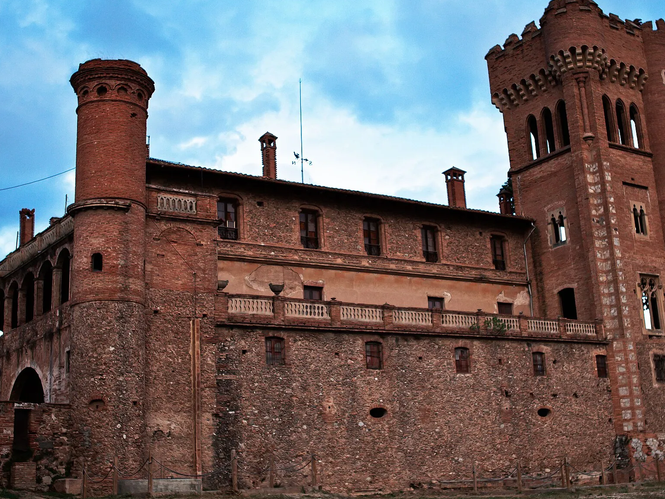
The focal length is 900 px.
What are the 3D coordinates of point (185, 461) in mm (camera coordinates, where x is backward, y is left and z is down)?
(-26883, 4373, 6285)

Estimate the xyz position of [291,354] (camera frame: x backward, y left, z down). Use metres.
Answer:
(-29.50, 1.35, 3.43)

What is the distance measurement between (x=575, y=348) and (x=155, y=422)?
58.4 feet

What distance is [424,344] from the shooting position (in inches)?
1281

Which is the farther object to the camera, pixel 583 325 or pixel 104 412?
pixel 583 325

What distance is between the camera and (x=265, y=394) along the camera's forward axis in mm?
28575

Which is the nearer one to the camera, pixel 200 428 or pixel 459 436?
pixel 200 428

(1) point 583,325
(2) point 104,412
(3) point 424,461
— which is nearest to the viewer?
(2) point 104,412

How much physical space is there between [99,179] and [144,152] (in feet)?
6.47

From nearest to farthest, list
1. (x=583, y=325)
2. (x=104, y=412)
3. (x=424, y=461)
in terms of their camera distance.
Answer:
1. (x=104, y=412)
2. (x=424, y=461)
3. (x=583, y=325)

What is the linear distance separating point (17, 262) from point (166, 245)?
7.86 meters

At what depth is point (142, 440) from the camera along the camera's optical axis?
26.2m

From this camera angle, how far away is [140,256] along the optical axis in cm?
2769

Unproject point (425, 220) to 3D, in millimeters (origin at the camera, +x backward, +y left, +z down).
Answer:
(-37814, -3899, -1209)

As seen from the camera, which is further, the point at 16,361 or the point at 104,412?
the point at 16,361

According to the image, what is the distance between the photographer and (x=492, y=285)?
129ft

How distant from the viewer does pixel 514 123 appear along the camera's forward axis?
43387 mm

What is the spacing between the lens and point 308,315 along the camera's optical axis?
30305mm

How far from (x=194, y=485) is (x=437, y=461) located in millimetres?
9753

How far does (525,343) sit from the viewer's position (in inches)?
1379

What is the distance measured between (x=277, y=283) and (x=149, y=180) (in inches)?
237

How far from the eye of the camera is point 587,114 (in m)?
39.5

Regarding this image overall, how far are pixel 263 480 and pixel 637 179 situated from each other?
22441 millimetres
